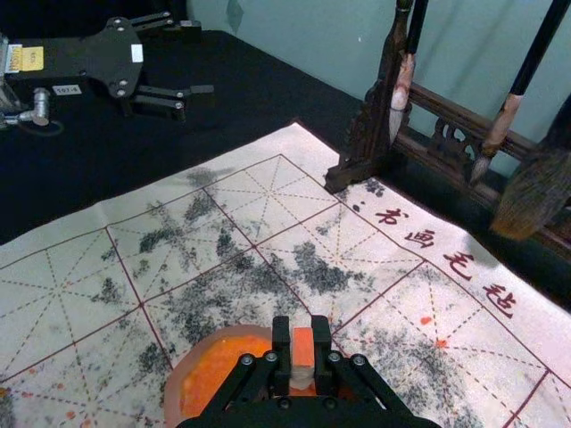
The z-distance from the camera to the small block at <302, 342> is 15.2 cm.
The distance from the camera to the point at <503, 34> is 31.2 cm.
From the viewpoint of this photo, the point at <283, 134> is 42.4 cm away.
Of the point at <421, 284> and the point at <247, 79>, the one in front from the camera's view is the point at <421, 284>.
The point at <76, 341> appears at a camera distance of 24.3 cm.
The distance from the camera to the point at <503, 133> is 21.8 cm.
Seen from the camera, the point at <162, 407> lies at a depth of 21.2 cm.
